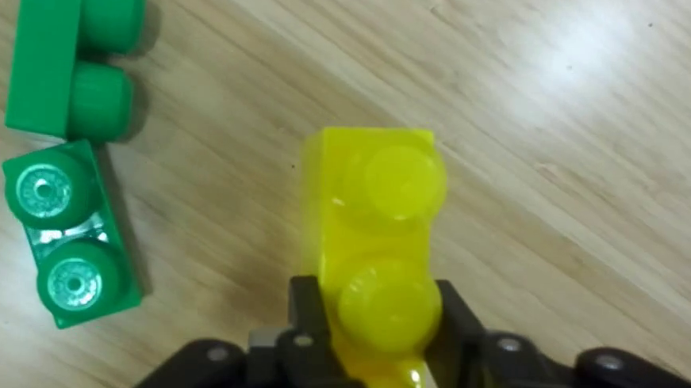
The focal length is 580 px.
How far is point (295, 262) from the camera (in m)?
0.238
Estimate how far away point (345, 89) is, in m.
0.236
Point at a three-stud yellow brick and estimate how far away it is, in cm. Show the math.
Location: (381, 231)
Opposite edges: (319, 281), (434, 284)
Size in pixels = √((434 - 319)² + (284 - 281)²) = 115 px
Physical size ≈ 3.1 cm
Depth = focal length × physical size / size in pixels = 580 × 3.1 / 115 = 15.6 cm
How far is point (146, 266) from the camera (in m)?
0.229
